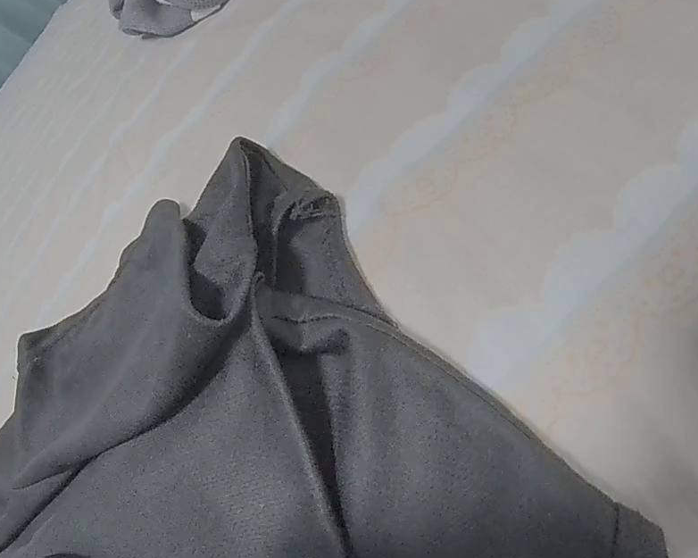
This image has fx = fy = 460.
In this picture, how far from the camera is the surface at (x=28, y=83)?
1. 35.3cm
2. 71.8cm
2.
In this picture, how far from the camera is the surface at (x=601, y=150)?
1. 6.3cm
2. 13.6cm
2.
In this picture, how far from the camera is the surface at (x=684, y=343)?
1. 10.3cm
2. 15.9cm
1.
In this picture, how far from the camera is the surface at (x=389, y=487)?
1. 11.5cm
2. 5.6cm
1.
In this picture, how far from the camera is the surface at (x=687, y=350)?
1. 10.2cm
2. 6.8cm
1.
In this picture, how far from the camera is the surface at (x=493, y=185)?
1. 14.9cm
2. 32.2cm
1.
